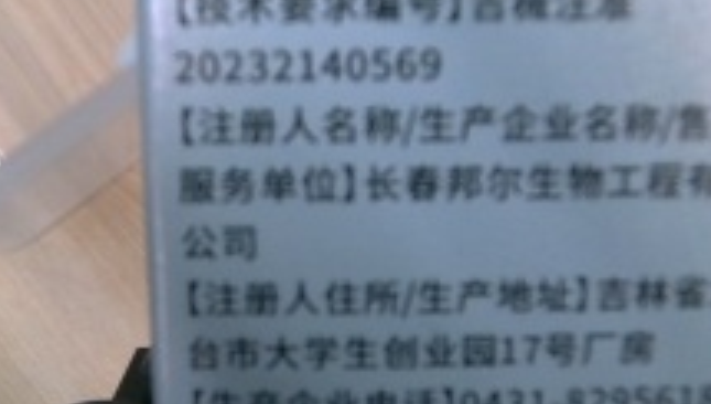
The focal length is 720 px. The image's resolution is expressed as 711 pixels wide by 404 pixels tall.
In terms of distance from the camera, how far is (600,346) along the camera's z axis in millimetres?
56

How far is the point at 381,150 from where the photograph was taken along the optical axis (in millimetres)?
54

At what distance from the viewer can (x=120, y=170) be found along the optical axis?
0.240m

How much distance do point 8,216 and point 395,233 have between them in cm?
21.4

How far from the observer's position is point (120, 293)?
23.8 cm

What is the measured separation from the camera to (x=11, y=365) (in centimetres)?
23.1

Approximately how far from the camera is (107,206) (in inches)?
9.41

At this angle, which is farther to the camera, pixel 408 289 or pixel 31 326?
pixel 31 326

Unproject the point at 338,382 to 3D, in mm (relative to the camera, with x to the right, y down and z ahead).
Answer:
(-1, 14, 56)

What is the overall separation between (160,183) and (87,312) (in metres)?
0.201

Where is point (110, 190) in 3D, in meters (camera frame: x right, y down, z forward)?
(-0.083, -0.004, 0.239)

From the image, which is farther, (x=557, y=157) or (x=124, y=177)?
(x=124, y=177)

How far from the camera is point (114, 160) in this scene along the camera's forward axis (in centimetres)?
23.9

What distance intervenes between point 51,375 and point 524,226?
0.219m

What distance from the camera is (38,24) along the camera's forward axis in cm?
23.9

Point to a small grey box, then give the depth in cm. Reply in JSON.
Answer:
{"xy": [477, 236], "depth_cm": 5.5}
